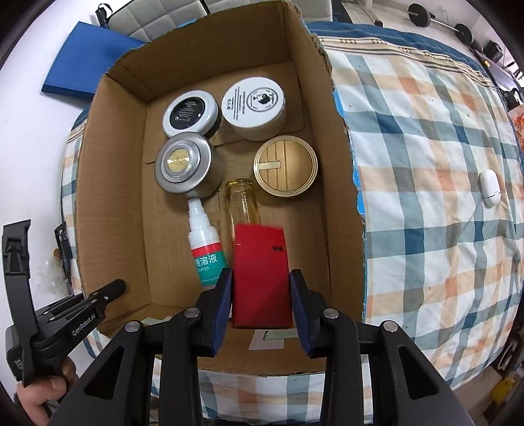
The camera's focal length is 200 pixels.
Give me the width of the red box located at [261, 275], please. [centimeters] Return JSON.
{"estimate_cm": 3.2}
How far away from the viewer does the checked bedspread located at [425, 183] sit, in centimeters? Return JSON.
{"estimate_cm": 18.4}
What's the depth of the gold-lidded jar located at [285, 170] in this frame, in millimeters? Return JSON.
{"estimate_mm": 192}
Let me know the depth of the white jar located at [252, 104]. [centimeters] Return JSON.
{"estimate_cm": 18.4}
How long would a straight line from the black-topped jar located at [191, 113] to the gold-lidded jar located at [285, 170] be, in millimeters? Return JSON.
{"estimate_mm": 139}
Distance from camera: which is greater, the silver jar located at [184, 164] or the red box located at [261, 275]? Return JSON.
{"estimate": "silver jar"}
